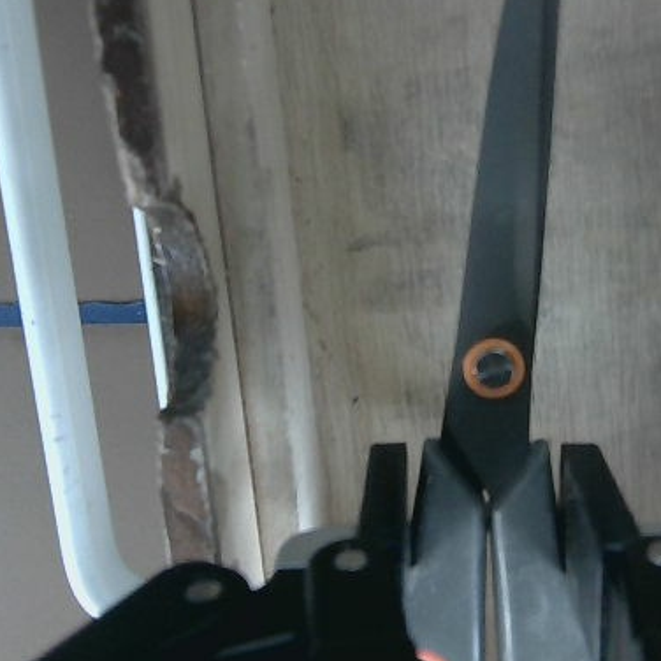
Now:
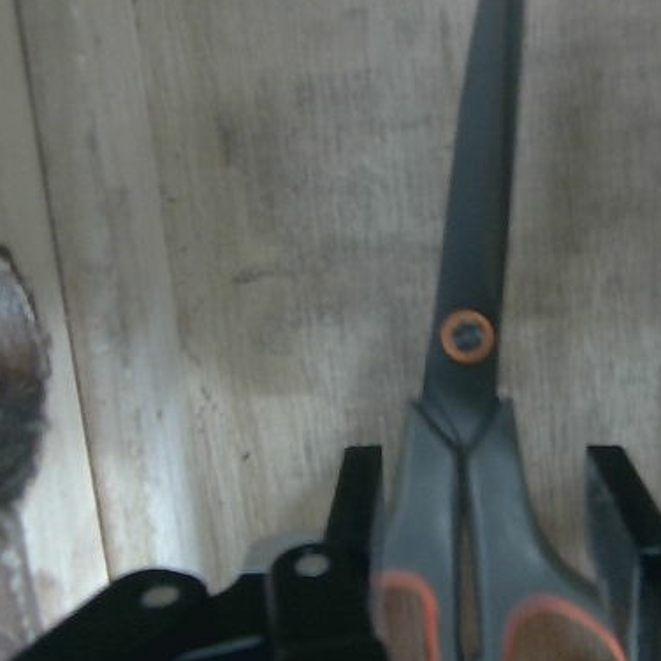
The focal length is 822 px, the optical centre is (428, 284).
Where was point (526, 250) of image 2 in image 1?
[601, 224]
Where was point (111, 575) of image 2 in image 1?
[260, 483]
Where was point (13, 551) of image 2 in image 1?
[199, 449]
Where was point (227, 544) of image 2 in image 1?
[338, 475]
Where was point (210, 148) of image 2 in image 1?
[331, 135]
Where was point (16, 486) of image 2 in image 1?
[198, 401]
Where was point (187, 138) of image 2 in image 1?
[312, 127]
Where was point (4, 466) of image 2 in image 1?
[186, 387]
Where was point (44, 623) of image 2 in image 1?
[220, 509]
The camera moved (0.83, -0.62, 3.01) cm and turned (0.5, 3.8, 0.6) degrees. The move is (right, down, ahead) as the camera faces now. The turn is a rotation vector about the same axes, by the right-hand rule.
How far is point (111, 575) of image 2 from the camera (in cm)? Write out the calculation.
In image 1: (260, 483)
Lens distortion: small
With the camera's turn undone = (260, 483) rotated by (-0.5, -3.8, -0.6) degrees = (204, 496)
Parallax in x = 204 - 111 = 93 px
Pixels from centre = 204 - 428 = -224 px
Depth = (focal length * move right - pixels from centre * move ahead) / parallax = (822 * 0.83 - (-224) * 3.01) / 93 = (682.26 - (-674.24)) / 93 = 1356.5 / 93 = 14.6 cm
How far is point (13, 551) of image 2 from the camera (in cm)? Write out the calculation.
In image 1: (199, 449)
Lens distortion: small
With the camera's turn undone = (199, 449) rotated by (-0.5, -3.8, -0.6) degrees = (140, 463)
Parallax in x = 140 - 13 = 127 px
Pixels from centre = 140 - 428 = -288 px
Depth = (focal length * move right - pixels from centre * move ahead) / parallax = (822 * 0.83 - (-288) * 3.01) / 127 = (682.26 - (-866.88)) / 127 = 1549.14 / 127 = 12.2 cm
